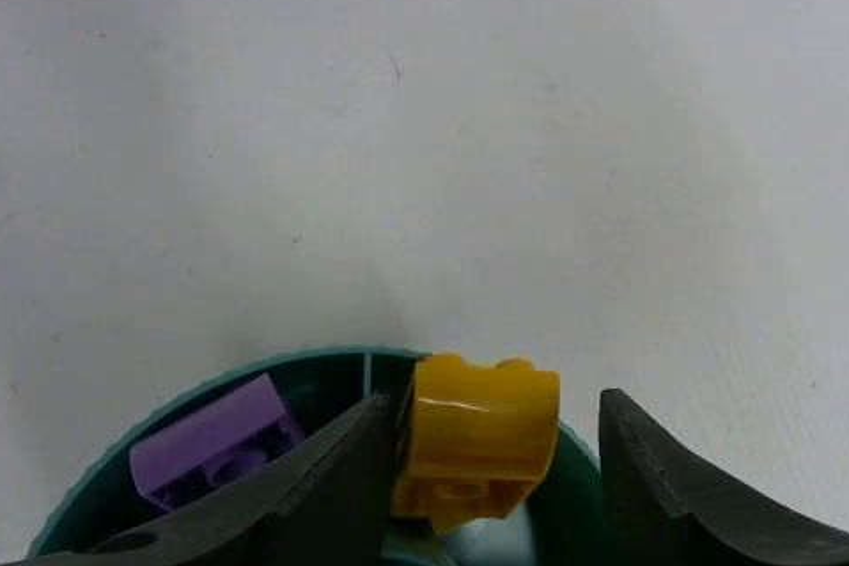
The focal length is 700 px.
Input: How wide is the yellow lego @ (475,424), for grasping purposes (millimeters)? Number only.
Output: 32
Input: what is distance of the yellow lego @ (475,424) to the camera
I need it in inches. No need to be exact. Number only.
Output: 6
